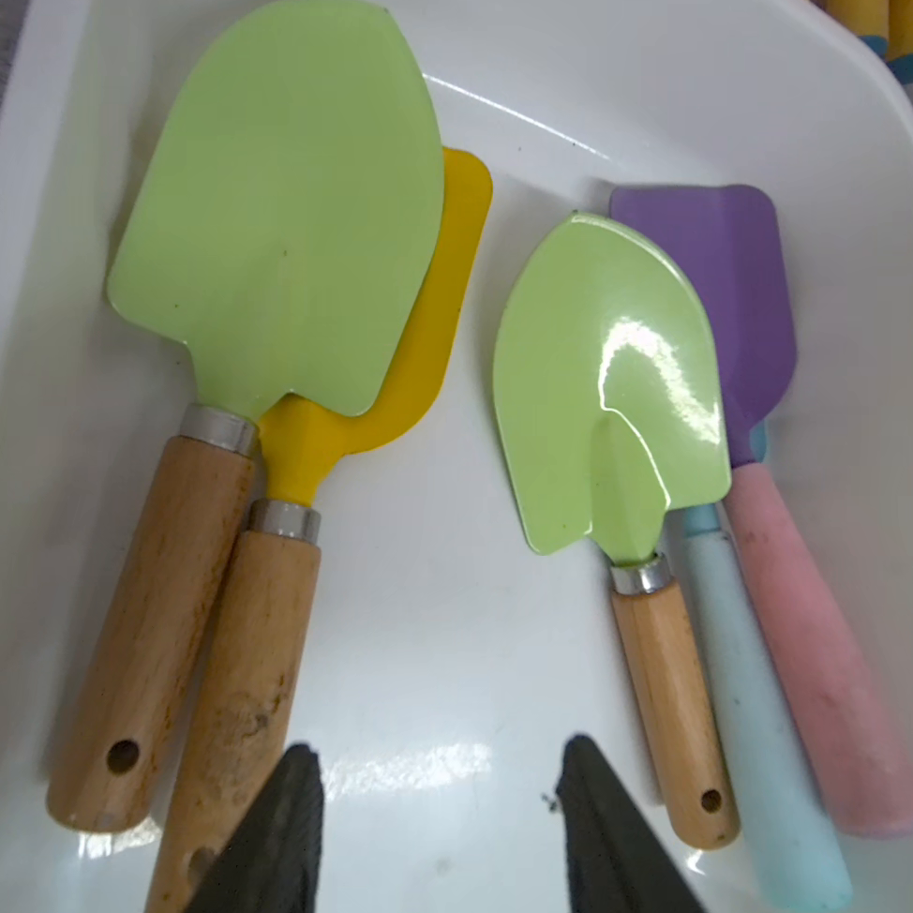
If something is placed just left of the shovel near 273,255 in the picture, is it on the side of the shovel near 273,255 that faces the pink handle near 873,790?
No.
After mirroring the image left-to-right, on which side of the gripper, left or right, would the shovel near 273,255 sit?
Right.
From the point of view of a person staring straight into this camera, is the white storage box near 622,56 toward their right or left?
Left.
